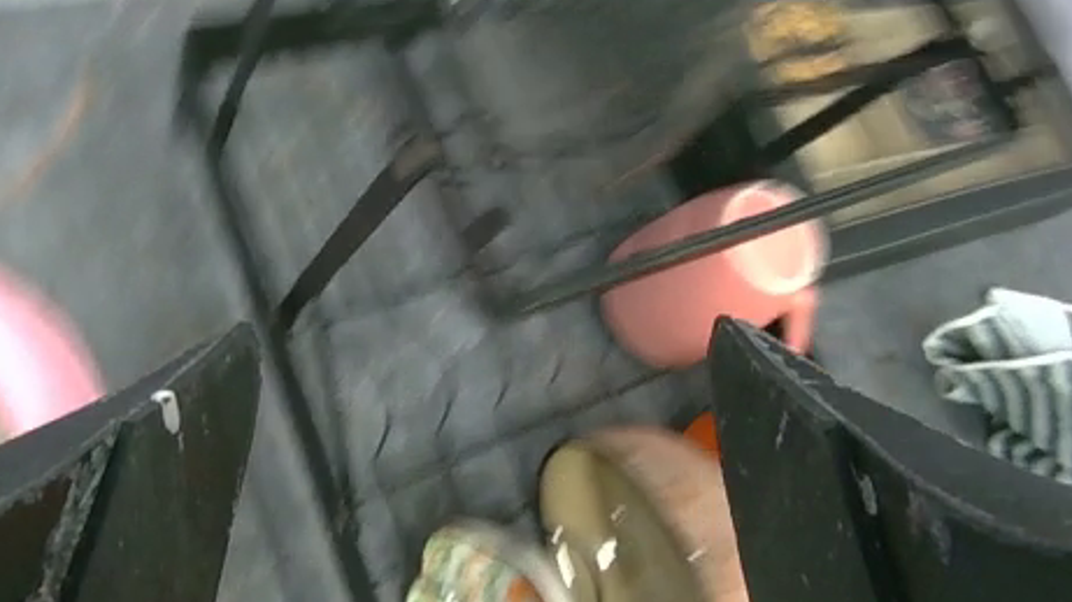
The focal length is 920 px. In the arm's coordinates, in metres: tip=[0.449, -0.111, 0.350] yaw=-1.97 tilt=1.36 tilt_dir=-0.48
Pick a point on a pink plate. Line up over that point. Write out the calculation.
Pink plate: at (22, 352)
Spot straight below the gripper: (249, 564)
Gap right in the image: about -0.115 m
Gap up in the image: about 0.086 m
Image right, in the arm's axes = (cos(yaw), sin(yaw)) = (cos(-1.97), sin(-1.97)) = (-0.389, -0.921)
Image up, in the arm's axes = (-sin(yaw), cos(yaw)) = (0.921, -0.389)
Move = gap right * image right + gap up * image up = -0.115 * (-0.389, -0.921) + 0.086 * (0.921, -0.389) = (0.124, 0.072) m
New position = tip + move = (0.449, -0.111) + (0.124, 0.072) = (0.573, -0.039) m
Distance to move = sqrt(0.124^2 + 0.072^2) = 0.143 m
Lined up to begin with (within 0.02 m)? 0.143 >= 0.02, so no
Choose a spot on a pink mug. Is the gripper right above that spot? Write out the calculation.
Pink mug: at (661, 317)
Spot straight below the gripper: (249, 564)
Gap right in the image: about 0.196 m
Gap up in the image: about 0.127 m
Image right, in the arm's axes = (cos(yaw), sin(yaw)) = (cos(-1.97), sin(-1.97)) = (-0.389, -0.921)
Image up, in the arm's axes = (-sin(yaw), cos(yaw)) = (0.921, -0.389)
Move = gap right * image right + gap up * image up = 0.196 * (-0.389, -0.921) + 0.127 * (0.921, -0.389) = (0.041, -0.230) m
New position = tip + move = (0.449, -0.111) + (0.041, -0.230) = (0.490, -0.341) m
Distance to move = sqrt(0.041^2 + (-0.230)^2) = 0.234 m
Lined up (within 0.02 m)? 0.234 >= 0.02, so no
